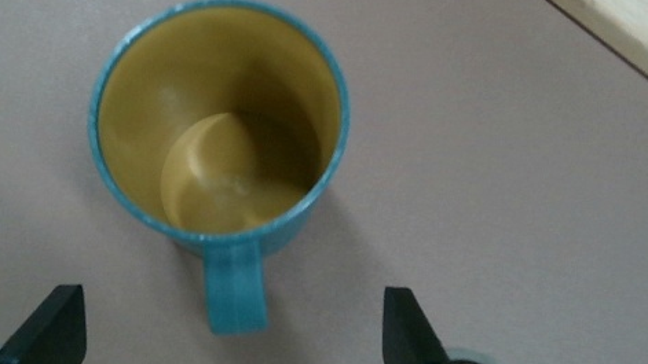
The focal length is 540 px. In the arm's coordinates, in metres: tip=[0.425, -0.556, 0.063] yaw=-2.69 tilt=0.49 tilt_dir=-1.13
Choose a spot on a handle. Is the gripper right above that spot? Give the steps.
Handle: at (233, 264)
Where the gripper would land: (233, 319)
Offset right in the picture ≈ 0.001 m
Offset up in the picture ≈ 0.015 m
Picture right, in the arm's axes = (cos(yaw), sin(yaw)) = (cos(-2.69), sin(-2.69)) = (-0.900, -0.436)
Picture up, in the arm's axes = (-sin(yaw), cos(yaw)) = (0.436, -0.900)
Move = offset right × picture right + offset up × picture up = 0.001 × (-0.900, -0.436) + 0.015 × (0.436, -0.900) = (0.006, -0.014) m
New position = tip + move = (0.425, -0.556) + (0.006, -0.014) = (0.431, -0.570) m
Distance to move = √(0.006² + (-0.014)²) = 0.015 m
Lined up (within 0.02 m)? 0.015 < 0.02, so yes
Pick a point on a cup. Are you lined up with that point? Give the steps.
Cup: at (218, 113)
Where the gripper would land: (233, 319)
Offset right in the picture ≈ -0.013 m
Offset up in the picture ≈ 0.100 m
Picture right, in the arm's axes = (cos(yaw), sin(yaw)) = (cos(-2.69), sin(-2.69)) = (-0.900, -0.436)
Picture up, in the arm's axes = (-sin(yaw), cos(yaw)) = (0.436, -0.900)
Move = offset right × picture right + offset up × picture up = -0.013 × (-0.900, -0.436) + 0.100 × (0.436, -0.900) = (0.055, -0.084) m
New position = tip + move = (0.425, -0.556) + (0.055, -0.084) = (0.480, -0.640) m
Distance to move = √(0.055² + (-0.084)²) = 0.100 m
Lined up (within 0.02 m)? 0.100 ≥ 0.02, so no
